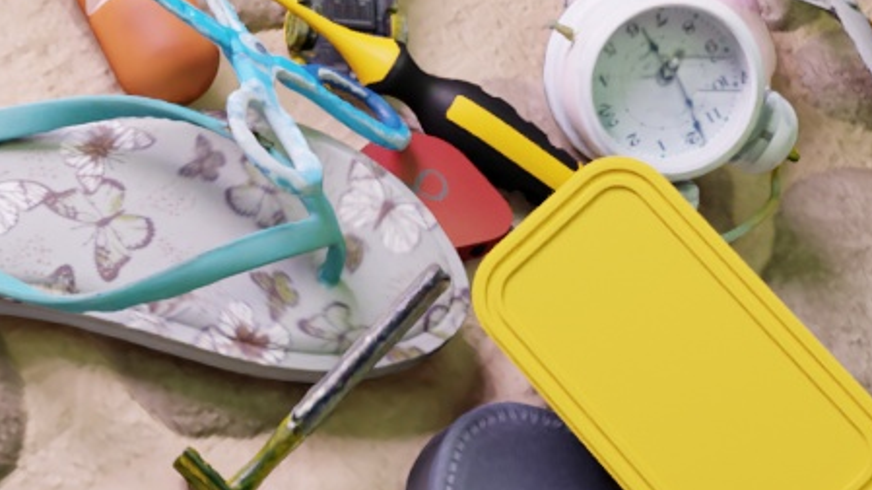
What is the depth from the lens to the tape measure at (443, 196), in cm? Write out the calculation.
Edges: (367, 143), (473, 256)
True span across the view: about 5.8 cm
Apparent span = sqrt((473 - 367)^2 + (256 - 143)^2) = 155 px
Focal length: about 1780 px
Distance = focal length * true span / apparent span = 1780 * 5.8 / 155 = 66.6 cm
